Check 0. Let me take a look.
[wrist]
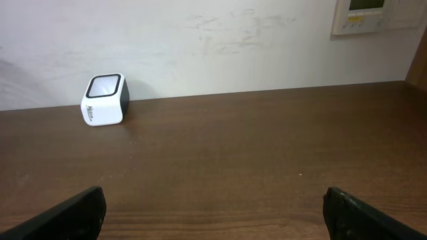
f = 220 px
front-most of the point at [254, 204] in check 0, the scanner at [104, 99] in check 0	The point at [254, 204] in check 0
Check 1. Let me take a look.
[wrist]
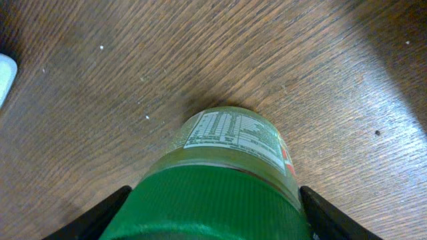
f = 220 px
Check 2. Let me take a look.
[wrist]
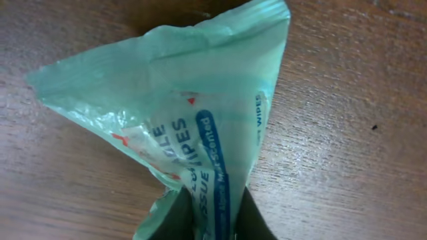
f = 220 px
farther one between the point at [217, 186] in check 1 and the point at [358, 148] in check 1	The point at [358, 148] in check 1
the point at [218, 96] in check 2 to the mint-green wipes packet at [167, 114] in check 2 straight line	22 mm
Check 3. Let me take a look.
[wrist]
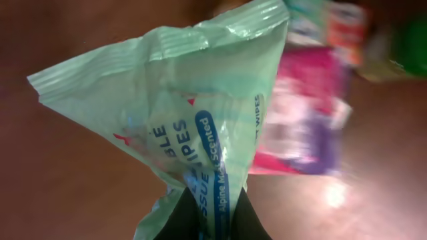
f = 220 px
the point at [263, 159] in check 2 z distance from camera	112 mm
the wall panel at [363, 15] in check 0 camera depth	538 mm
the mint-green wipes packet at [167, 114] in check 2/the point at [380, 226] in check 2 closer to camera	The mint-green wipes packet at [167, 114] in check 2
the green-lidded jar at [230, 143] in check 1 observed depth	86 mm
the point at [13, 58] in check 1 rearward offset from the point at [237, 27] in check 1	40 mm
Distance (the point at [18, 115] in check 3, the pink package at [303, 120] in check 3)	332 mm
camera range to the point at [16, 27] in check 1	141 mm
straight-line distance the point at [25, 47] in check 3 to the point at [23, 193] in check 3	181 mm
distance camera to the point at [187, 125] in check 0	487 mm
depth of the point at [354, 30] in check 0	555 mm
